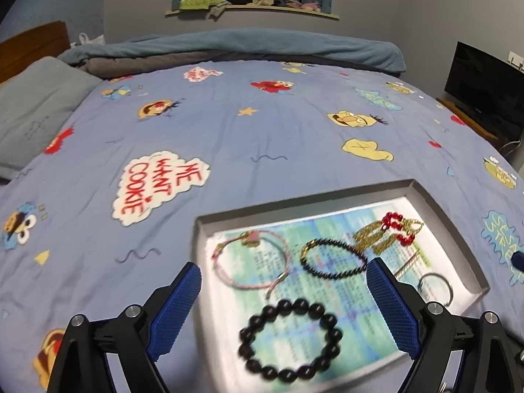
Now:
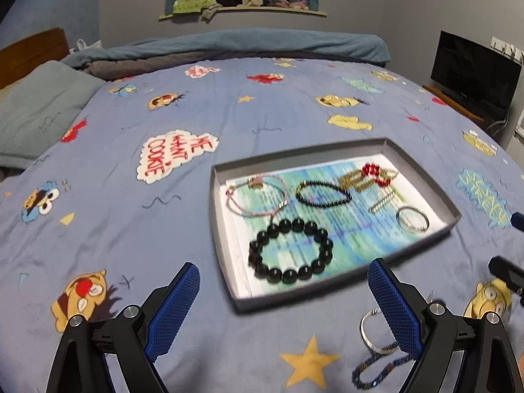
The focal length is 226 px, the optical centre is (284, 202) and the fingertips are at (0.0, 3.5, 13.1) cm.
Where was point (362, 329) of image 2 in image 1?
out of view
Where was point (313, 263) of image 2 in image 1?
[316, 362]
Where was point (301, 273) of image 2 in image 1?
[301, 372]
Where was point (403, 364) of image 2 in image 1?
out of view
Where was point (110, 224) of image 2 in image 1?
[83, 274]
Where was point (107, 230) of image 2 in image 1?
[80, 281]
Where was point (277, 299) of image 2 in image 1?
out of view
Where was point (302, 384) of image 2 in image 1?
out of view
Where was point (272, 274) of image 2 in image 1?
[266, 373]
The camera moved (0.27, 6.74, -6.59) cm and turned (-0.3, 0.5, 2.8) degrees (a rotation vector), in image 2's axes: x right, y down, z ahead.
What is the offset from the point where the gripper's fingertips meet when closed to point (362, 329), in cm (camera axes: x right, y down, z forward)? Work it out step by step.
Same point in image 1: out of view, so can't triangulate
Depth ≈ 17.7 cm
Right of the camera ≈ 7.3 cm
Down from the camera ≈ 11.8 cm
From the fingertips = (right, down, depth) - fingertips = (7.3, 11.8, 17.7) - (0.0, 3.5, 13.1) = (7.3, 8.3, 4.6) cm
If I closed now, would that point be between the fingertips? no
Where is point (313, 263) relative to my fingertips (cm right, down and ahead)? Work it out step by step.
Same point in image 1: (316, 362)
Lens distortion: too large to triangulate
Depth ≈ 21.5 cm
Right of the camera ≈ 2.9 cm
Down from the camera ≈ 6.0 cm
From the fingertips = (right, down, depth) - fingertips = (2.9, 6.0, 21.5) - (0.0, 3.5, 13.1) = (2.9, 2.5, 8.4) cm
If I closed now, would that point be between the fingertips? no
